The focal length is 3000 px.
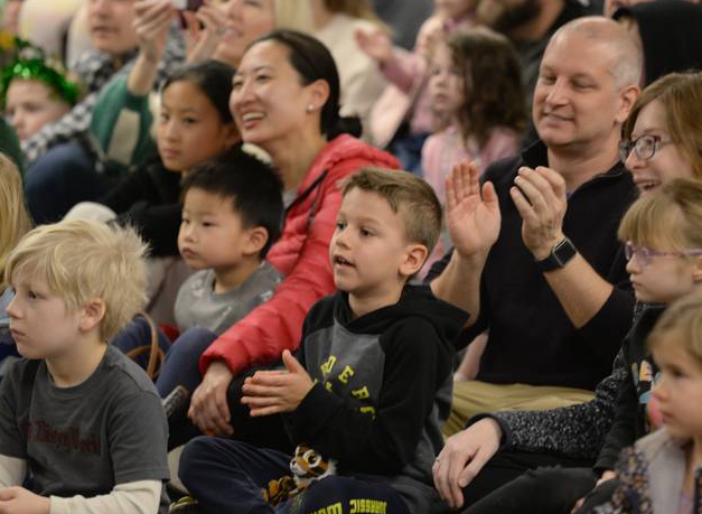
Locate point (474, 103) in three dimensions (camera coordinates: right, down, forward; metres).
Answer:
(0.40, -0.50, 9.72)

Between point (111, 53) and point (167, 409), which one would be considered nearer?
point (167, 409)

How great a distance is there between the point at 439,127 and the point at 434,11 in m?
3.14

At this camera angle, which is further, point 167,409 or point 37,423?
point 167,409

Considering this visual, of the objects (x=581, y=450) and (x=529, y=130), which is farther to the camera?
(x=529, y=130)

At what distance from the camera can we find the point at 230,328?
750cm

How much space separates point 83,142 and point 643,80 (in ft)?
9.20

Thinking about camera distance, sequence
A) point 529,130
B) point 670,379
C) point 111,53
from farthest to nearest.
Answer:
point 111,53 > point 529,130 > point 670,379

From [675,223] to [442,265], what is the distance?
1.80 m

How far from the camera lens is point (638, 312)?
609 cm

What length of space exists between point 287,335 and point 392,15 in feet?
22.0

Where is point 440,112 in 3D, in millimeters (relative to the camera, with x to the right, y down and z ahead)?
(303, -488, 10139)

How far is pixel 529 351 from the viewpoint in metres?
6.81

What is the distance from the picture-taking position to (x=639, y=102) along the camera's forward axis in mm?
6338

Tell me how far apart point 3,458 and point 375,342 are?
2.76 feet

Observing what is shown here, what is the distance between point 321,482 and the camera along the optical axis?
6.28m

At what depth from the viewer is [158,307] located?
29.0 ft

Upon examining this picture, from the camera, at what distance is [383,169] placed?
6.68 m

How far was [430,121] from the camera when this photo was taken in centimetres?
1085

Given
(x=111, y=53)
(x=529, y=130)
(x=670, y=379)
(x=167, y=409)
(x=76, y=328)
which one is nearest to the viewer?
(x=670, y=379)

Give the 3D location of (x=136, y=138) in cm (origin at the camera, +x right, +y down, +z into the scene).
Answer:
(-70, -38, 971)

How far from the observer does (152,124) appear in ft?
32.0

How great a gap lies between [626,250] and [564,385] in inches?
30.4
